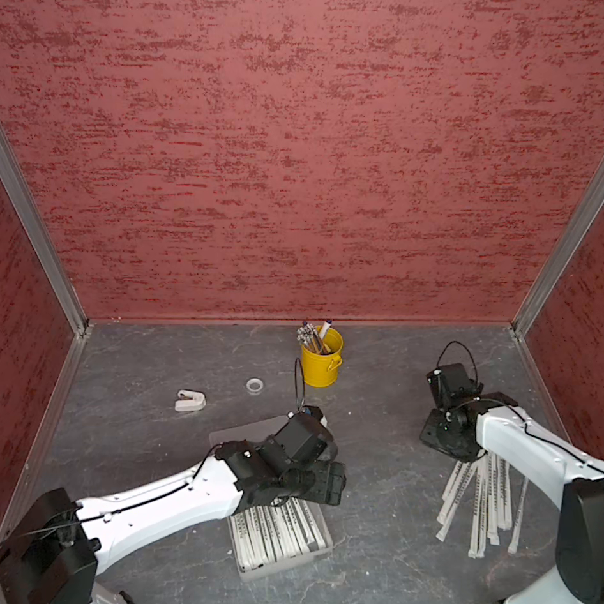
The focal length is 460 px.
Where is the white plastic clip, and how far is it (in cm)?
(187, 401), 105.4 cm
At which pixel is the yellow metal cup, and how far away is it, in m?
(318, 369), 1.060 m
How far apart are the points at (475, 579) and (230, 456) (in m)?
0.555
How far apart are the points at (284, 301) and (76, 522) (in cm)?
86.1
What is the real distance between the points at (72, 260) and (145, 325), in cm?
23.9
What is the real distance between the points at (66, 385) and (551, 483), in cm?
103.9
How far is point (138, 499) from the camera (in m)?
0.485
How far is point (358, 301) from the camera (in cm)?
121.7
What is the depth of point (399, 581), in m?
0.830
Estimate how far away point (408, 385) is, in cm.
111.2
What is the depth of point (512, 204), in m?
1.003
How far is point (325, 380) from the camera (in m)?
1.101
